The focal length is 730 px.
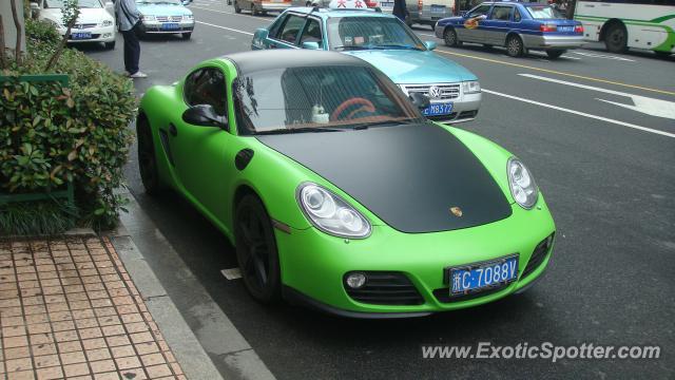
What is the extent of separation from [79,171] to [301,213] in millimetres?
2089

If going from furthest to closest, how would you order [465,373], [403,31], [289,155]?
[403,31] → [289,155] → [465,373]

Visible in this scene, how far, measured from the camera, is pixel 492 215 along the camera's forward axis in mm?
4125

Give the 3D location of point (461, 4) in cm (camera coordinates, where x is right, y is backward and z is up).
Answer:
(538, -3164, 804)

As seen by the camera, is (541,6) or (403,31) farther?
(541,6)

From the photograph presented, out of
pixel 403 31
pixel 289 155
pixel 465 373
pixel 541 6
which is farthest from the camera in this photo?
pixel 541 6

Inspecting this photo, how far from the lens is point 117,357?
3545mm

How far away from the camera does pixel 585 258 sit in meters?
5.31

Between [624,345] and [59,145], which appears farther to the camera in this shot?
[59,145]

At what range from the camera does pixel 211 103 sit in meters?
5.36

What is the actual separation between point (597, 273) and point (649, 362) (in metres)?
1.24

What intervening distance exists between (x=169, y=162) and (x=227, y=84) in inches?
41.0

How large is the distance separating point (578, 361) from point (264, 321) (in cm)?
175

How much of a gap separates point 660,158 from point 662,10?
43.7 ft

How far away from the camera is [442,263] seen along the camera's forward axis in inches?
147

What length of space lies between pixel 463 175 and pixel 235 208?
1.43m

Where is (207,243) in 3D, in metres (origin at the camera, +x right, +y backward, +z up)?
(-0.98, -5.50, -0.40)

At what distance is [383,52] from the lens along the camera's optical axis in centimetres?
984

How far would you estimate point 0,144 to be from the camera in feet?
15.9

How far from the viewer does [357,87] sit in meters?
5.32

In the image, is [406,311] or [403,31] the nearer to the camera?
[406,311]

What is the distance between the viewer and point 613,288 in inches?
188

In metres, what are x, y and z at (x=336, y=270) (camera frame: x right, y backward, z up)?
(0.00, -3.73, -0.41)
